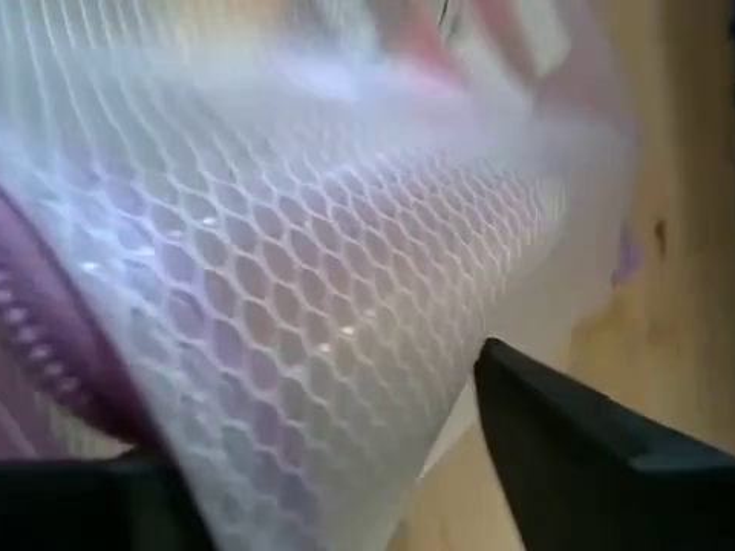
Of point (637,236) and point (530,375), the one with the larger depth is point (637,236).
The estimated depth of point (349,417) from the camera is 0.078 meters.
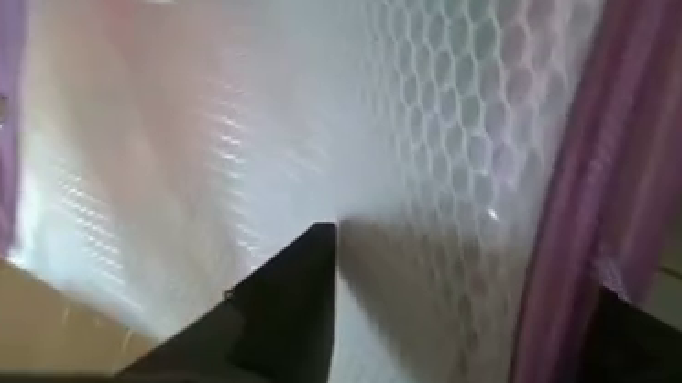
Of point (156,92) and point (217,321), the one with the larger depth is point (156,92).
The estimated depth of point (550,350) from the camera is 0.075 meters.
